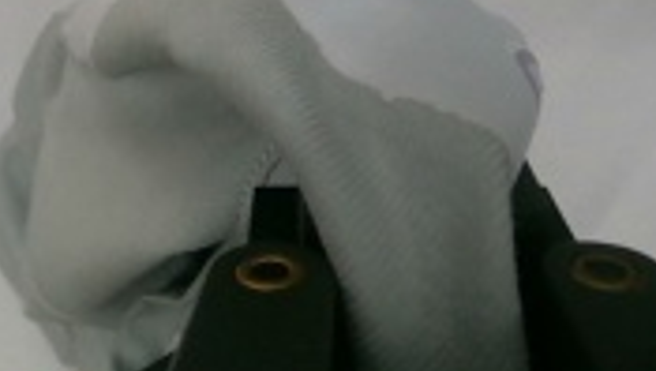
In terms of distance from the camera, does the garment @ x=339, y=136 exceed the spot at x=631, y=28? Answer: no
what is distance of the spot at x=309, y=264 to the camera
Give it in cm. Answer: Maybe 7.9 cm.
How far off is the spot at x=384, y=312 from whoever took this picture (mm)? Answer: 77 mm from the camera.
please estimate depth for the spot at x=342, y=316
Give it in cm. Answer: Close to 7.9 cm.
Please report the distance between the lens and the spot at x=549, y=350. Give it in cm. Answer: That's 7.7 cm.
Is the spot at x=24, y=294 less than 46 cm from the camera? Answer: yes
